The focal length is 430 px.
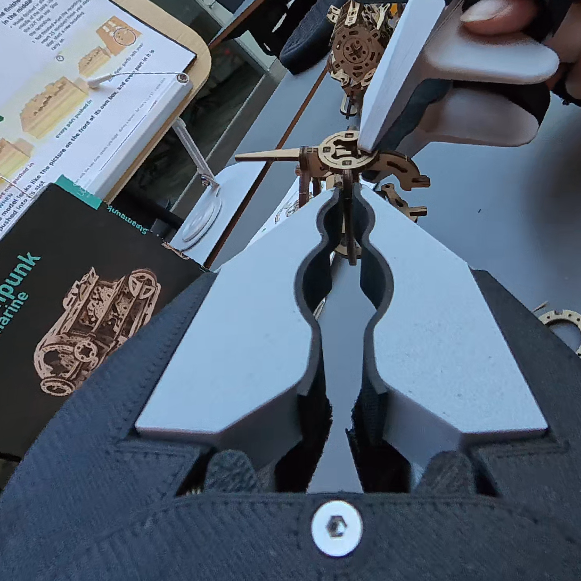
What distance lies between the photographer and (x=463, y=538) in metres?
0.051

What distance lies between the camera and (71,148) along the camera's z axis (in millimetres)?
447

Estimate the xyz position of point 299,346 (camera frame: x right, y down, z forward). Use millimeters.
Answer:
(3, 9, 81)

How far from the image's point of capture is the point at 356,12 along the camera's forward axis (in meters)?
0.361

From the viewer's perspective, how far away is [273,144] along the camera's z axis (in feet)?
1.905

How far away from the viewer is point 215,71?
479.3 centimetres

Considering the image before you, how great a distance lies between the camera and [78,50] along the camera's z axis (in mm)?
459

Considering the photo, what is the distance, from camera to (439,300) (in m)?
0.085

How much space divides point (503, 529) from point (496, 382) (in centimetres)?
2.4

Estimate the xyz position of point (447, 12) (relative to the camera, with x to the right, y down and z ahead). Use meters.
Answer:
(0.058, -0.103, 0.139)

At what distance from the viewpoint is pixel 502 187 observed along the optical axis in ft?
0.748

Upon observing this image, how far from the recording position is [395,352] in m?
0.077

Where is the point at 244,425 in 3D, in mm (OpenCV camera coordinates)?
(-6, 20, 71)
